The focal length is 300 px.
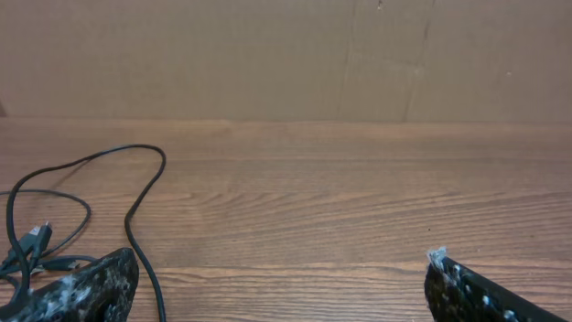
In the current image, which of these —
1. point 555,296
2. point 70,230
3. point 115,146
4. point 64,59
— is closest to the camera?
point 555,296

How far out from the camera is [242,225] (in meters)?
0.35

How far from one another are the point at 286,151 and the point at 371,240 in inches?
8.74

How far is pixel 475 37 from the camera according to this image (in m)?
0.56

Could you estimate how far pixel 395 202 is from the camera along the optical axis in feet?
1.30

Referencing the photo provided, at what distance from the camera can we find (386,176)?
45.0 centimetres

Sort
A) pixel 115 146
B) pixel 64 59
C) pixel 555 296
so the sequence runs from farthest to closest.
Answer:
pixel 64 59 > pixel 115 146 > pixel 555 296

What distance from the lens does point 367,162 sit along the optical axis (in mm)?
484

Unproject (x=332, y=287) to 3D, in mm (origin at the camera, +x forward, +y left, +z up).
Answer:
(279, -44, -120)

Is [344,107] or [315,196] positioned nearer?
[315,196]

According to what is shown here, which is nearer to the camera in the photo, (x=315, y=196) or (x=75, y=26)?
(x=315, y=196)

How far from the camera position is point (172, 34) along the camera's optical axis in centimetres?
53.0

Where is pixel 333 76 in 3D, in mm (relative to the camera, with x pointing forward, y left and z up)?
(584, -93, 166)

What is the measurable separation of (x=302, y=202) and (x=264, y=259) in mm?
104

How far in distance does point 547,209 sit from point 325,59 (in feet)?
1.36

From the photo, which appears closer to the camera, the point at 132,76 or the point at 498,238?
the point at 498,238

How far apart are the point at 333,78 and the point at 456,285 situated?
0.55 metres

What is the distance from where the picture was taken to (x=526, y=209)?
391 millimetres

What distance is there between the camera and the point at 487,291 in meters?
0.07

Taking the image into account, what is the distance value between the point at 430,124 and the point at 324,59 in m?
0.27

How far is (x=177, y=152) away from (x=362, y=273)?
13.72 inches

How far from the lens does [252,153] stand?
498 millimetres

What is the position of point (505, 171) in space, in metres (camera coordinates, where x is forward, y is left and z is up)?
(0.472, -0.353, -0.017)
